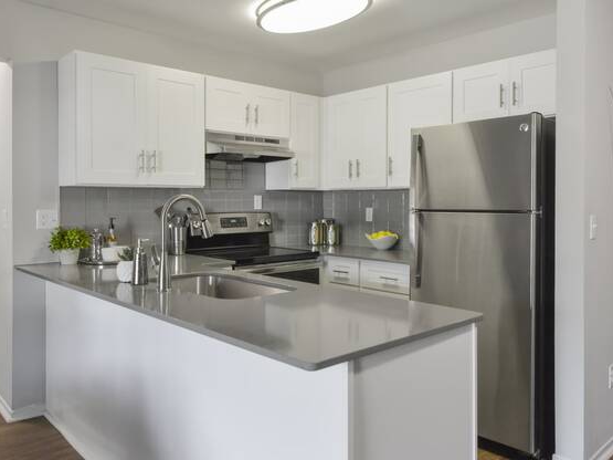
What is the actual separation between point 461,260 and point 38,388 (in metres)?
2.55

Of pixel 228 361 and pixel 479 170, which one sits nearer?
pixel 228 361

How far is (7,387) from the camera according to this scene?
9.87ft

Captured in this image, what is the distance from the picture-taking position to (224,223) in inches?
156

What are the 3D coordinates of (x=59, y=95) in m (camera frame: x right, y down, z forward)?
(-1.48, -0.80, 3.07)

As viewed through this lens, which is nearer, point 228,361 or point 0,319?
point 228,361

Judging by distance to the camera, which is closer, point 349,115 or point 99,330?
point 99,330

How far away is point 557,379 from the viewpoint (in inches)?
96.1

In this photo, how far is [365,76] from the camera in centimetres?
439

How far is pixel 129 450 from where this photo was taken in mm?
2094

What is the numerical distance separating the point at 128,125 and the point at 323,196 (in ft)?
6.78

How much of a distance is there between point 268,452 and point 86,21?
9.63ft

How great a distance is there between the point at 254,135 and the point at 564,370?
8.14 ft

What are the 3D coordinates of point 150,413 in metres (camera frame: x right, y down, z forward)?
(-0.59, 0.70, 1.95)

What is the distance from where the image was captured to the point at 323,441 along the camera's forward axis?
4.28 feet

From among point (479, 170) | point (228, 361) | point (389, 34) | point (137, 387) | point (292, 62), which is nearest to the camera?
point (228, 361)

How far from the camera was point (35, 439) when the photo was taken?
2725mm

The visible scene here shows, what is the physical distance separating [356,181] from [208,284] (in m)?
1.72

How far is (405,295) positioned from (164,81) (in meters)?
2.08

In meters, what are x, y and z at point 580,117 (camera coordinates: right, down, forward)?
(1.24, -0.51, 2.33)

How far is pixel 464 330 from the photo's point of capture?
5.50 feet

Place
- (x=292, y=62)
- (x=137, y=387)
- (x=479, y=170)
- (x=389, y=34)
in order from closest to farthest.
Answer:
(x=137, y=387) → (x=479, y=170) → (x=389, y=34) → (x=292, y=62)

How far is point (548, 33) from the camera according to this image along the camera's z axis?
10.8 ft
